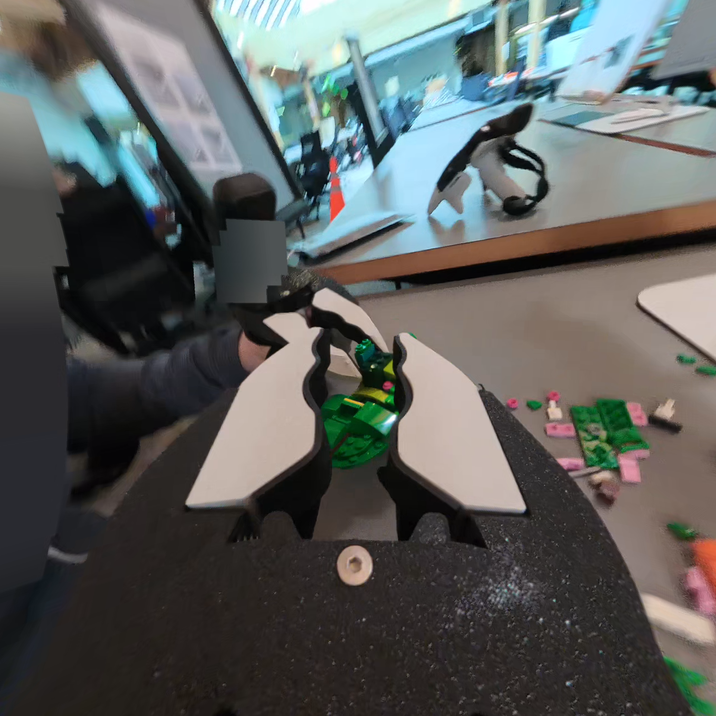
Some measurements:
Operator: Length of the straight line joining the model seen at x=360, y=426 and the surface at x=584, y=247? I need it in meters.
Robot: 0.385 m
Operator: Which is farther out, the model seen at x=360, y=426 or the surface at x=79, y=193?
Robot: the surface at x=79, y=193
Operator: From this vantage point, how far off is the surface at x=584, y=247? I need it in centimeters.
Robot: 37.7 cm
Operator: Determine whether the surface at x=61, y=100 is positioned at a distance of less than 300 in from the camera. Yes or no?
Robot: yes
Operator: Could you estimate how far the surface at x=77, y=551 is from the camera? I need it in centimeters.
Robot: 22.1 cm
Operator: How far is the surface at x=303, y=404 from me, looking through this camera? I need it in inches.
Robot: 3.4 in
